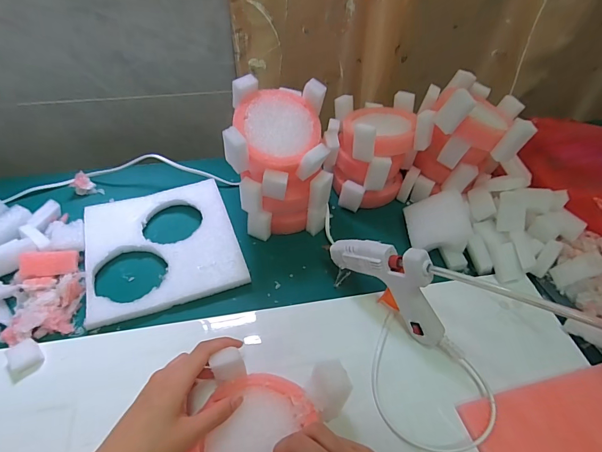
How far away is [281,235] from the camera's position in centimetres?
49.5

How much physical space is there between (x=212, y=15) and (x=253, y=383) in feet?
1.731

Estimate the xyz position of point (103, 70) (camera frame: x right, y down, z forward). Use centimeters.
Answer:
(-32.1, -25.2, 60.1)

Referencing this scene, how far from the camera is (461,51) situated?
0.682m

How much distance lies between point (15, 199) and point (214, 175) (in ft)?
0.860

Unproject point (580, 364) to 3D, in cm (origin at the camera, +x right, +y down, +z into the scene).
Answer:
(28.9, 14.3, 38.3)

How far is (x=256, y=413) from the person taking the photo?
31.6 centimetres

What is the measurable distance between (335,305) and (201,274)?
6.23 inches

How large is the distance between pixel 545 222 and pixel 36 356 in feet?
1.892

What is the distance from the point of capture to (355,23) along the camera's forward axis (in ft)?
1.980

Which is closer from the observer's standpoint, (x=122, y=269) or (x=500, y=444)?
(x=500, y=444)

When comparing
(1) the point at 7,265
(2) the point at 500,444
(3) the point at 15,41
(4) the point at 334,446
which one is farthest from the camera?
(3) the point at 15,41

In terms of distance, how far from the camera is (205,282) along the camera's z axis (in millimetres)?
422

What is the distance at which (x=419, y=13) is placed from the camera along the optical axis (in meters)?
0.629

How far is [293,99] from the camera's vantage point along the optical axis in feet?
1.425

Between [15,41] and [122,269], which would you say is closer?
[122,269]

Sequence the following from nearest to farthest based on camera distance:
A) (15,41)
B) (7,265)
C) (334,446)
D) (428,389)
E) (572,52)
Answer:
(334,446) → (428,389) → (7,265) → (15,41) → (572,52)

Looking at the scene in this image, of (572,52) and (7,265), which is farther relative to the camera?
(572,52)

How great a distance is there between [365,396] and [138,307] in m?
0.255

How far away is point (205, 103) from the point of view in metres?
0.674

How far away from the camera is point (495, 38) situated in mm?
667

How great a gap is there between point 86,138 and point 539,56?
819 mm

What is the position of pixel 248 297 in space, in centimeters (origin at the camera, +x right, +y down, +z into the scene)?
(-6.1, 8.4, 42.9)
